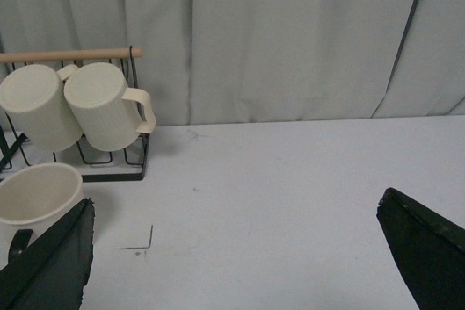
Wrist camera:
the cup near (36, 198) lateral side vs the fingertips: left
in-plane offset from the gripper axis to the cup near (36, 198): 7.7 inches left; 8.5 inches down
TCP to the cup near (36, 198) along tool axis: 9.3 inches
